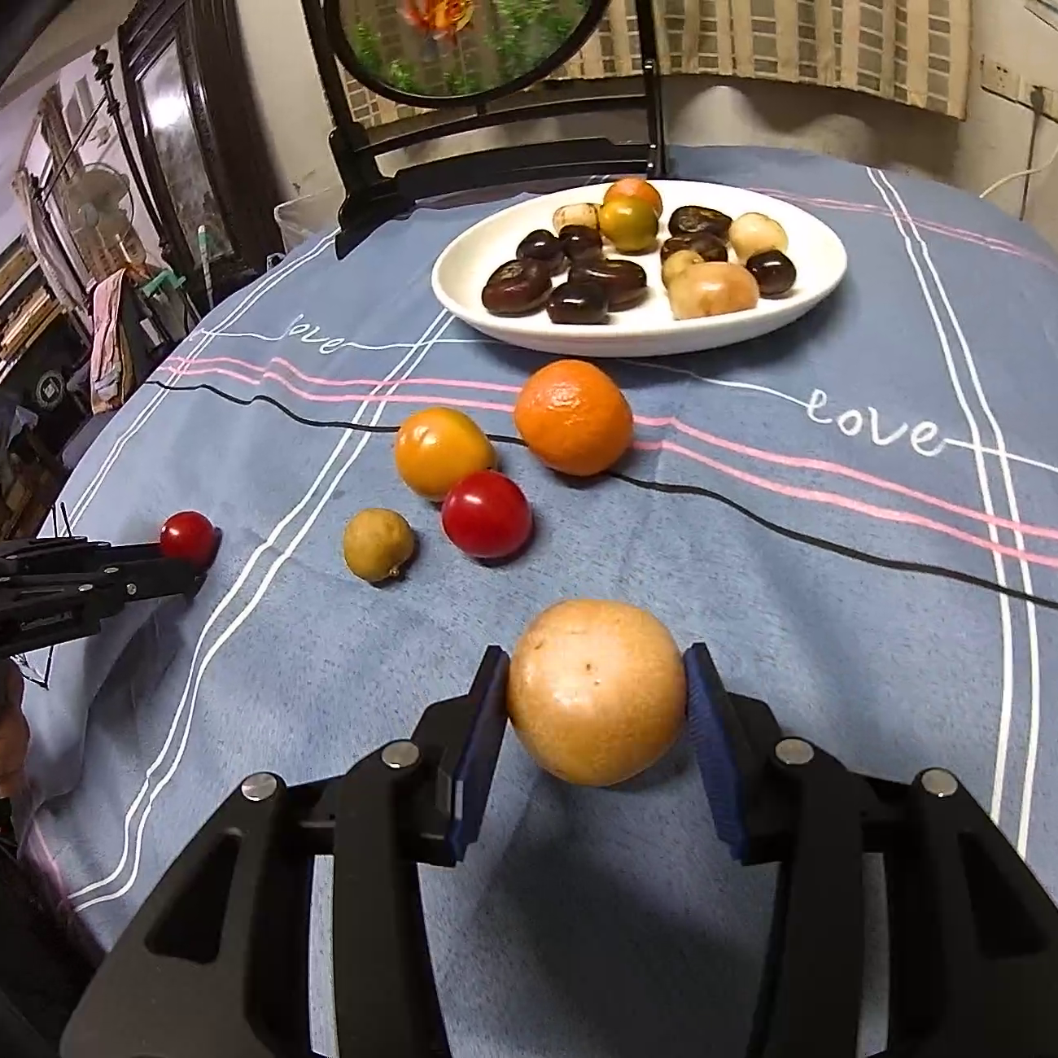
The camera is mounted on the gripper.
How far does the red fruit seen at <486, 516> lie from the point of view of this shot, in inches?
6.6
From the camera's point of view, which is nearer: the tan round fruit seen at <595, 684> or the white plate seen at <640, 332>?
tan round fruit
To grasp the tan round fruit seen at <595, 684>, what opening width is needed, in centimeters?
4.1
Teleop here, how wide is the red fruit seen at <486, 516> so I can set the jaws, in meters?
0.032
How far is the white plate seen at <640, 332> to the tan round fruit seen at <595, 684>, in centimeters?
14.8
